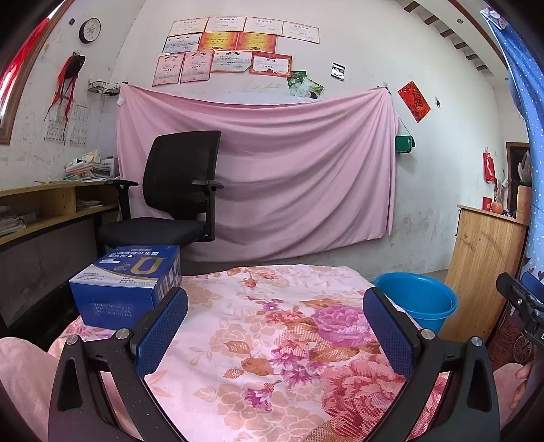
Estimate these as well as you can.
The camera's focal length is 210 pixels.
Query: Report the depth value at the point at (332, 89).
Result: 117.8 centimetres
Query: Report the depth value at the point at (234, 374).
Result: 17.5 centimetres
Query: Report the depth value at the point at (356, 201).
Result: 129.0 centimetres
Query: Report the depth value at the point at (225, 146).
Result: 113.0 centimetres
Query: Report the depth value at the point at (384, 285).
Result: 56.5 centimetres
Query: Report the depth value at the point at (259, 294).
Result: 38.1 centimetres
